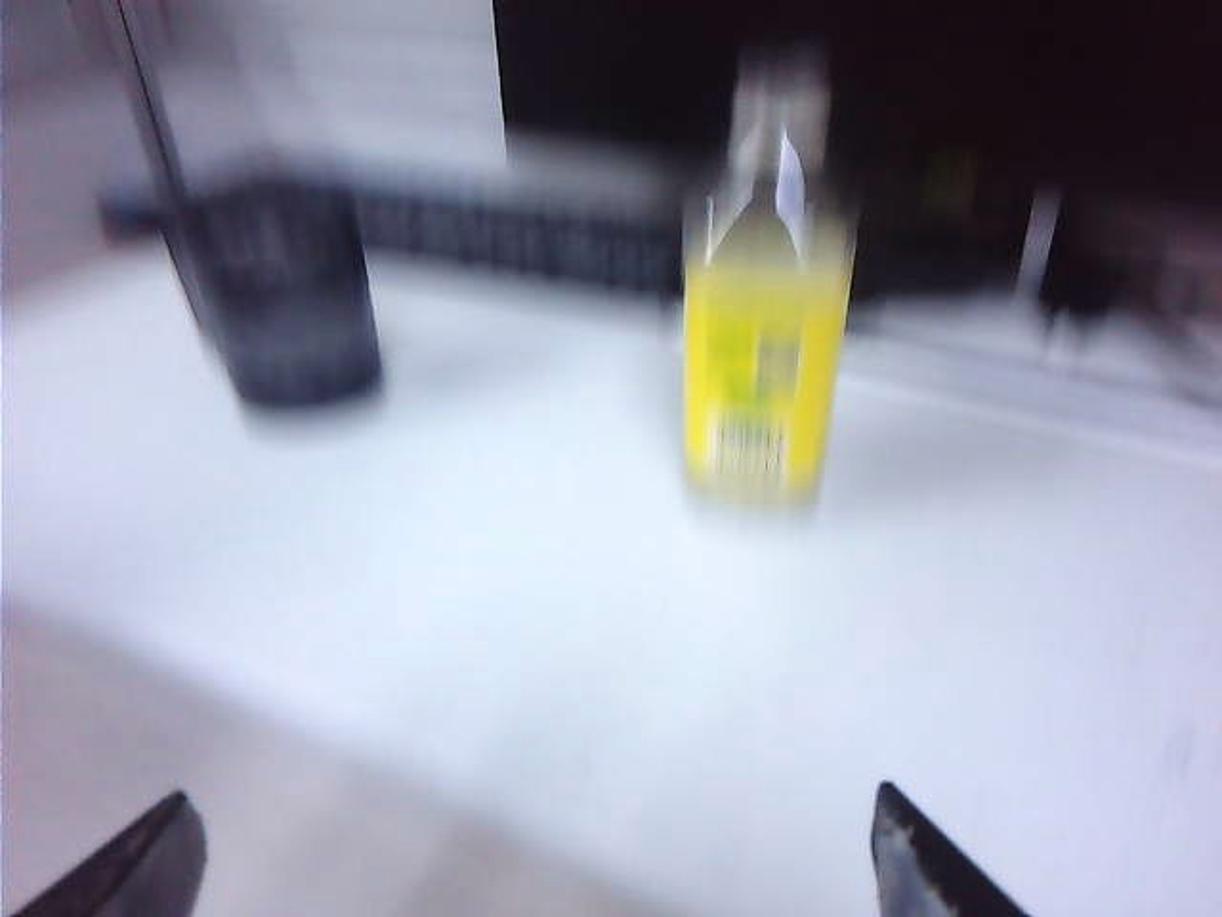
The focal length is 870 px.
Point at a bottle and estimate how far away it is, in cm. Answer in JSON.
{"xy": [770, 237], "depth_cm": 28.6}
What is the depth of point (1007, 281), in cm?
51.2
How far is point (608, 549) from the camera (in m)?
0.34
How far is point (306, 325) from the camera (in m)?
0.40
